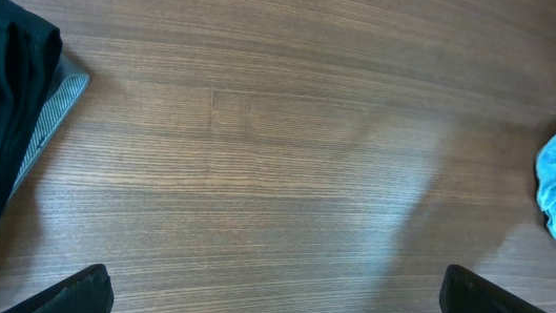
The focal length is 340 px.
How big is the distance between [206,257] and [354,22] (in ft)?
1.033

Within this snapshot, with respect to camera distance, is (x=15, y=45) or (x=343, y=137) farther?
(x=343, y=137)

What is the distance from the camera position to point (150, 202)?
294 mm

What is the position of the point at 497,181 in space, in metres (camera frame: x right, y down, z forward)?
(0.281, 0.032, 0.431)

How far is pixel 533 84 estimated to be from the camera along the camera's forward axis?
0.495 metres

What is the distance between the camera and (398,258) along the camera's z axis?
360mm

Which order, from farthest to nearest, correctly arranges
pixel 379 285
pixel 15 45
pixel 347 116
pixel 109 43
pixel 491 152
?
pixel 491 152 → pixel 347 116 → pixel 379 285 → pixel 109 43 → pixel 15 45

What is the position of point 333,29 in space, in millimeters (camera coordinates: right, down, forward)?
(65, -147, 398)

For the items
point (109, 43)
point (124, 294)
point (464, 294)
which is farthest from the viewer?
point (109, 43)

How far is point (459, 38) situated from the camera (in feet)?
1.523

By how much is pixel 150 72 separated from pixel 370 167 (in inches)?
9.59

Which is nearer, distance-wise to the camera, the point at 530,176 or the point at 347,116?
the point at 347,116

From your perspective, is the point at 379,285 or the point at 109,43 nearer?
the point at 109,43

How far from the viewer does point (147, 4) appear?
0.332 metres

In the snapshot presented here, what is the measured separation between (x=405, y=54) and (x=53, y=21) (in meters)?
0.379

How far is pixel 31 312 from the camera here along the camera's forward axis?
66mm

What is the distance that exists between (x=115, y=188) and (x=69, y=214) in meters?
0.039

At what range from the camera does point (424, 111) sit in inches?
16.36

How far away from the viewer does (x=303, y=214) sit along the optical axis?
33.6 cm

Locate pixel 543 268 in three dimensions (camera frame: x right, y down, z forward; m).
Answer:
(0.338, 0.142, 0.425)

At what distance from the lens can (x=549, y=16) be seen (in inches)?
21.36

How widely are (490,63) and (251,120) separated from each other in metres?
0.362

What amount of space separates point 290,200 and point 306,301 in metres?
0.097
